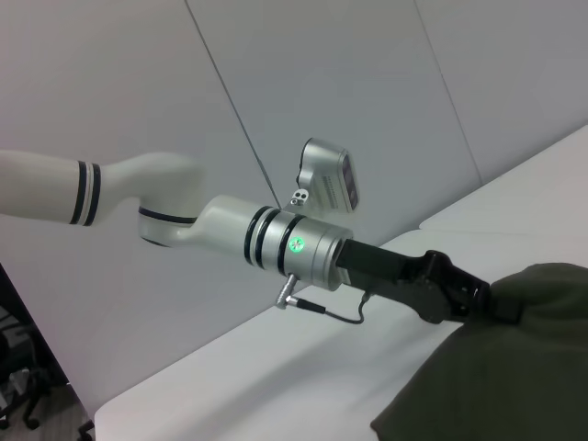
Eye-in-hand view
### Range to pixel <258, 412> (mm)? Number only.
594

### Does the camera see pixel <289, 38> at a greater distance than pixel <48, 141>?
Yes

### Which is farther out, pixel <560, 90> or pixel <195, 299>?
pixel <560, 90>

